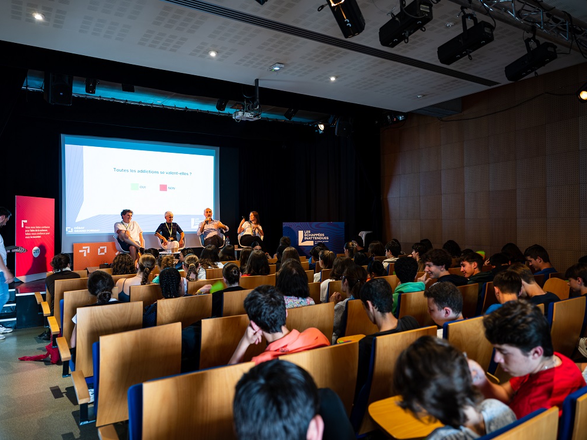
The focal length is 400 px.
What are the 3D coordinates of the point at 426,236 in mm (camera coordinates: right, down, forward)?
(3052, 380, 9238)

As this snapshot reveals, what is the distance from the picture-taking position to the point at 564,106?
681 cm

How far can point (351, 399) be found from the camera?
2.10 meters

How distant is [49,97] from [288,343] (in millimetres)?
6405

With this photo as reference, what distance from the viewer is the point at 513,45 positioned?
5.29 metres

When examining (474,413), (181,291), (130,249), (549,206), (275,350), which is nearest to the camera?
(474,413)

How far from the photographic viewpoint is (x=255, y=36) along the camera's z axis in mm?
4896

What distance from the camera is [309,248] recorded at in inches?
371

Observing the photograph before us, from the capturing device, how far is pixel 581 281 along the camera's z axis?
3467mm

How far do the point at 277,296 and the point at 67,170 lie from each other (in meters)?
8.67

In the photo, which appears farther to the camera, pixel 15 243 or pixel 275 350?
pixel 15 243

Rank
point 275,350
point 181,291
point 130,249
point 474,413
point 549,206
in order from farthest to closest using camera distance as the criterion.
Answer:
1. point 130,249
2. point 549,206
3. point 181,291
4. point 275,350
5. point 474,413

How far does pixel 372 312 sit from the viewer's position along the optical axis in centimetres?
242

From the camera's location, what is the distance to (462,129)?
335 inches

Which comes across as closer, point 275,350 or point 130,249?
point 275,350

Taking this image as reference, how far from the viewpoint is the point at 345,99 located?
7.66 meters

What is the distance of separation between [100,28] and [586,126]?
7249 millimetres

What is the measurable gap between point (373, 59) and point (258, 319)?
15.4 ft

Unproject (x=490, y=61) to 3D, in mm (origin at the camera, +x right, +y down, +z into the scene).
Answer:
(2866, -2303, 5839)

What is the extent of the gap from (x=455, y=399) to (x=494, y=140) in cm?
796

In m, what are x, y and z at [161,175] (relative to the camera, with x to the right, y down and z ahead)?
(-3.32, -1.12, 10.03)

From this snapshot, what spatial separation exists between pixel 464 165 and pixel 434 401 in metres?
8.23

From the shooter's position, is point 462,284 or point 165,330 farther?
point 462,284
